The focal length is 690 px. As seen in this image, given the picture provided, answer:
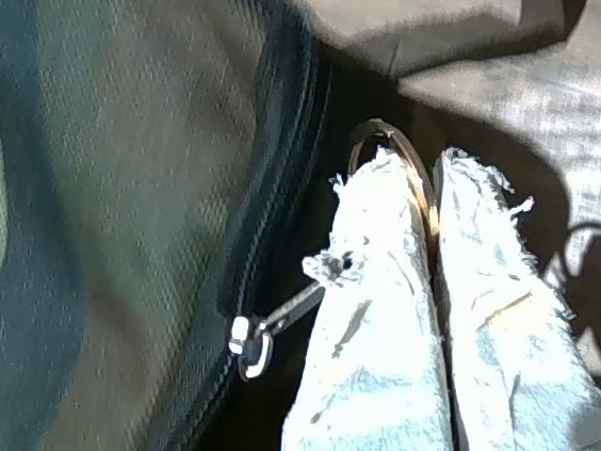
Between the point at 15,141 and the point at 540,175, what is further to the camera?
the point at 540,175

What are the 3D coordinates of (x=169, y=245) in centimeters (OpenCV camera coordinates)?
(-2.4, 0.4, 13.4)

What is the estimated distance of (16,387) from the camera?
0.461 ft

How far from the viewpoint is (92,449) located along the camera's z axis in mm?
136

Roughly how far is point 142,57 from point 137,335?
5.3 centimetres

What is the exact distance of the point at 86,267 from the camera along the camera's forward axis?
0.139 metres

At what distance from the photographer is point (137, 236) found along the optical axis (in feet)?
0.446

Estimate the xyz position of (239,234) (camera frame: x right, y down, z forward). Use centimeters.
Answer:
(-1.1, 0.2, 13.1)

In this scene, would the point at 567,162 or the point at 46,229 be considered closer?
the point at 46,229

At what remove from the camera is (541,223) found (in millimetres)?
264

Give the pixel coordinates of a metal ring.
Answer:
(396, 142)

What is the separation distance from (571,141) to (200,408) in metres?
0.189

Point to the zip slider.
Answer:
[250, 344]

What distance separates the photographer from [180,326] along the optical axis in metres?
0.134

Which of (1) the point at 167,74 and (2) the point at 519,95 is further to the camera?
(2) the point at 519,95

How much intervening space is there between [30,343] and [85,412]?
0.059 ft

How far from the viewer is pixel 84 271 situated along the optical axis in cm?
13.9

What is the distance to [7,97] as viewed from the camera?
0.148 meters
